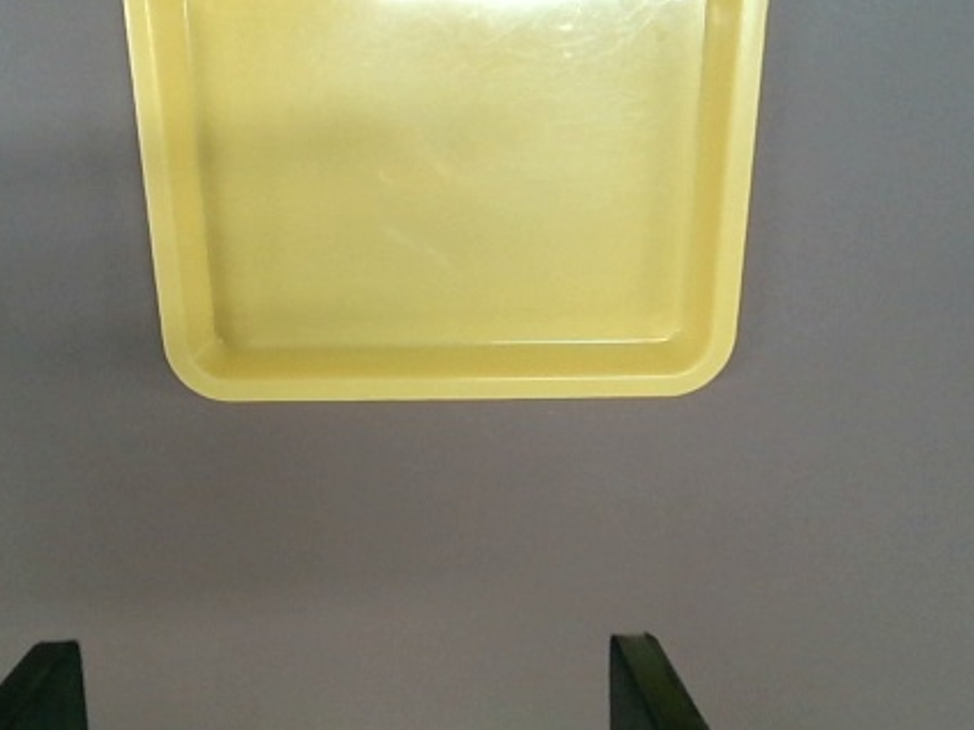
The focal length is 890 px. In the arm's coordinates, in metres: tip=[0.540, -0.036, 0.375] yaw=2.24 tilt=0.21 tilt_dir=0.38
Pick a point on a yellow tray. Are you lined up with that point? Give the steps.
Yellow tray: at (450, 141)
Where the gripper would land: (418, 229)
Gap right in the picture ~ 0.018 m
Gap up in the picture ~ 0.051 m
Picture right, in the arm's axes = (cos(yaw), sin(yaw)) = (cos(2.24), sin(2.24)) = (-0.620, 0.784)
Picture up, in the arm's axes = (-sin(yaw), cos(yaw)) = (-0.784, -0.620)
Move = gap right * picture right + gap up * picture up = 0.018 * (-0.620, 0.784) + 0.051 * (-0.784, -0.620) = (-0.051, -0.018) m
Goal = tip + move = (0.540, -0.036) + (-0.051, -0.018) = (0.489, -0.054) m
Distance to move = sqrt((-0.051)**2 + (-0.018)**2) = 0.054 m
Lined up (within 0.02 m)? 0.054 >= 0.02, so no
